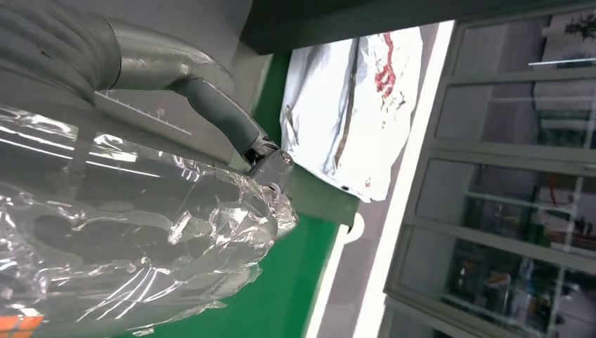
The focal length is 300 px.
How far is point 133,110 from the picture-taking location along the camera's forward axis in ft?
0.98

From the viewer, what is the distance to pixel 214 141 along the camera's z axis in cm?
36.7

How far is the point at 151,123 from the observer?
1.027ft

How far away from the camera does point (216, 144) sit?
371 millimetres
